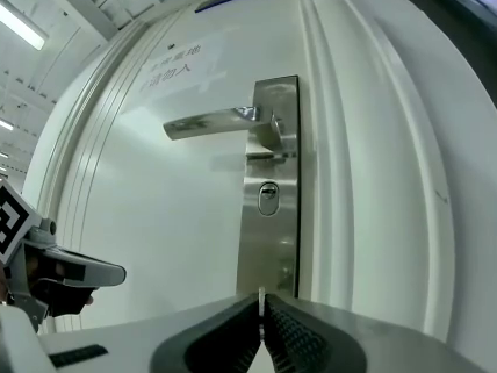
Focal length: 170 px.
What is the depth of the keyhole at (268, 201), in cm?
18.9
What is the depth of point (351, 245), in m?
0.145
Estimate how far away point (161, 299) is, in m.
0.214
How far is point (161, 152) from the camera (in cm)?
26.8
